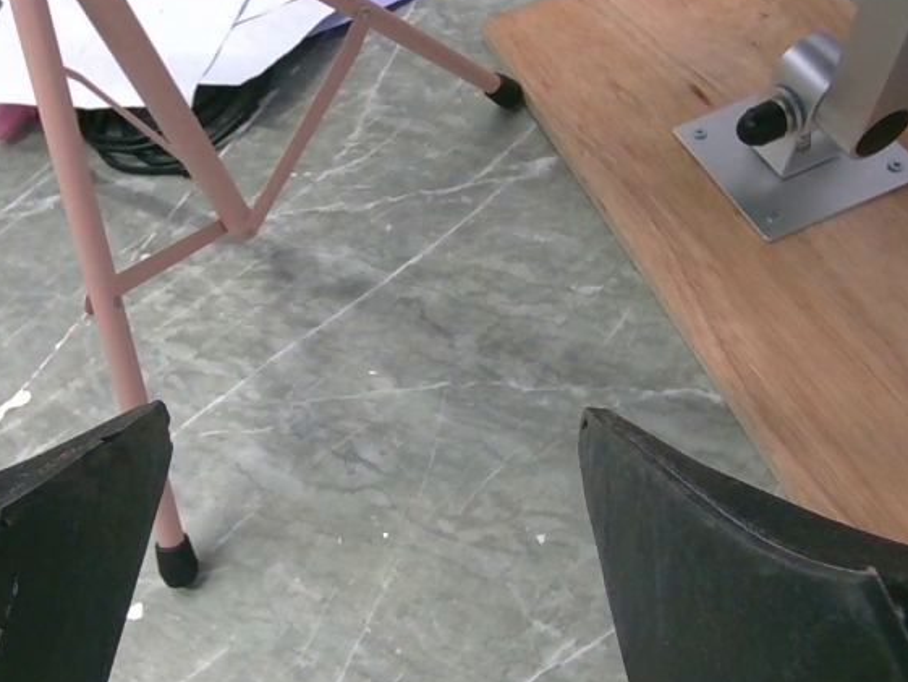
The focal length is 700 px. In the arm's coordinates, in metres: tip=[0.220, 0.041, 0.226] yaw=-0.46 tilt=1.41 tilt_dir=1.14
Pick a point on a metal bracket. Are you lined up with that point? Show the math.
Metal bracket: pixel (806, 177)
Where the gripper would land, going straight down: (488, 607)
Error right in the picture ~ 0.200 m
Error up in the picture ~ 0.222 m
Picture right, in the arm's axes = (cos(yaw), sin(yaw)) = (cos(-0.46), sin(-0.46)) = (0.896, -0.444)
Picture up, in the arm's axes = (-sin(yaw), cos(yaw)) = (0.444, 0.896)
Move = error right * picture right + error up * picture up = 0.200 * (0.896, -0.444) + 0.222 * (0.444, 0.896) = (0.278, 0.110) m
Target = tip + move = (0.220, 0.041) + (0.278, 0.110) = (0.498, 0.151) m
Distance to move = sqrt(0.278**2 + 0.110**2) = 0.299 m
Lined up (within 0.02 m)? 0.299 >= 0.02, so no
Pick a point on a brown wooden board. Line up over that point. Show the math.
Brown wooden board: pixel (831, 323)
Where the gripper would land, going straight down: (488, 607)
Error right in the picture ~ 0.187 m
Error up in the picture ~ 0.128 m
Picture right, in the arm's axes = (cos(yaw), sin(yaw)) = (cos(-0.46), sin(-0.46)) = (0.896, -0.444)
Picture up, in the arm's axes = (-sin(yaw), cos(yaw)) = (0.444, 0.896)
Move = error right * picture right + error up * picture up = 0.187 * (0.896, -0.444) + 0.128 * (0.444, 0.896) = (0.224, 0.032) m
Target = tip + move = (0.220, 0.041) + (0.224, 0.032) = (0.444, 0.073) m
Distance to move = sqrt(0.224**2 + 0.032**2) = 0.226 m
Lined up before the move (within 0.02 m)? 0.226 >= 0.02, so no
